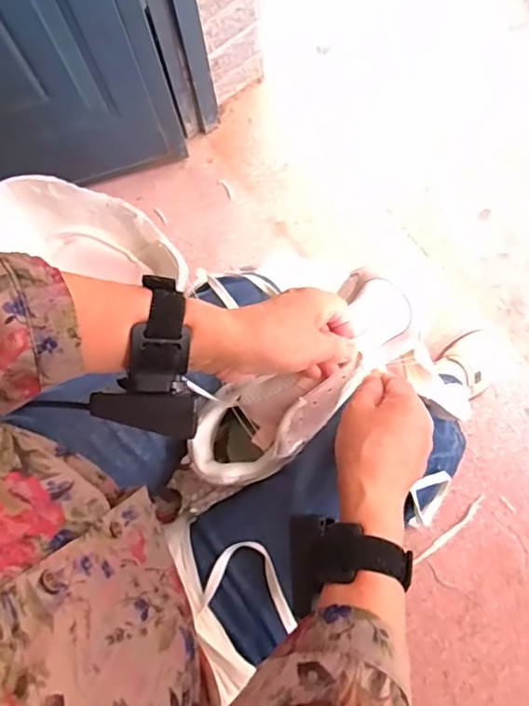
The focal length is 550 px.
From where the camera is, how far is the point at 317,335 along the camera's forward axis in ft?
1.184

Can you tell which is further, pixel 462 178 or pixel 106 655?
pixel 462 178

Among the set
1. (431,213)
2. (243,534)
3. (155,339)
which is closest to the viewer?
(155,339)

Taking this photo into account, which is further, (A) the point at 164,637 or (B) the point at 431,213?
(B) the point at 431,213

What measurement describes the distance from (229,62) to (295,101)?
0.161 m

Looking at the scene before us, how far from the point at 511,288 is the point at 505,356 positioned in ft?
0.467

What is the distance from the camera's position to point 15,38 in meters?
0.710

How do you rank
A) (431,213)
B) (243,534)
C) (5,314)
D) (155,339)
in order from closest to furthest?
(5,314), (155,339), (243,534), (431,213)

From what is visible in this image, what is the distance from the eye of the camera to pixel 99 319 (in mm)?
313

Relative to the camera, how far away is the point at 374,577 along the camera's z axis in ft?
1.060

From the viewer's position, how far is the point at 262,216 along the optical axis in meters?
1.024

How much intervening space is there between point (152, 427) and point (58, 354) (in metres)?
0.080

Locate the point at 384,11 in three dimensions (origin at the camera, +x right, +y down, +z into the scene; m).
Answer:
(0.272, -0.776, 1.245)

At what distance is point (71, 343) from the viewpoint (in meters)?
0.311

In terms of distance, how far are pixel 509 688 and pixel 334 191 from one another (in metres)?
0.871

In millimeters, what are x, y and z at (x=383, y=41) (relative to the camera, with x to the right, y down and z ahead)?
(260, -683, 1201)

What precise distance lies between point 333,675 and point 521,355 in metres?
0.796

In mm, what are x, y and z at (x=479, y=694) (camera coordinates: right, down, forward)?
(321, 511, 820)

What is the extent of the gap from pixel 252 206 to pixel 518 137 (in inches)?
22.44

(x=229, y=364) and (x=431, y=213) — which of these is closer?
(x=229, y=364)

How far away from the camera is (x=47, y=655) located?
0.826 feet

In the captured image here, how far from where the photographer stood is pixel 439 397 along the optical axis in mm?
579

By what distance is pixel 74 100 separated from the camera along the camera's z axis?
835 millimetres
